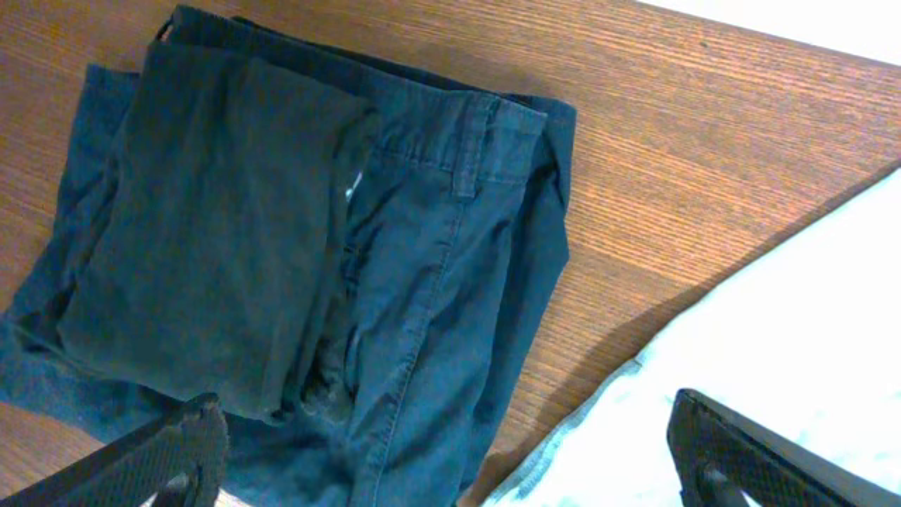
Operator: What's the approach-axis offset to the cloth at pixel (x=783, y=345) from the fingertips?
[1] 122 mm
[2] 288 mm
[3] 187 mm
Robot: [1] 122 mm
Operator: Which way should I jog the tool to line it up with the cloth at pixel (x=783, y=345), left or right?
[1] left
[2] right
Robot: [2] right
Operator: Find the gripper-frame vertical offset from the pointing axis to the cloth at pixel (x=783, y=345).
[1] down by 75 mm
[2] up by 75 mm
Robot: [1] down by 75 mm
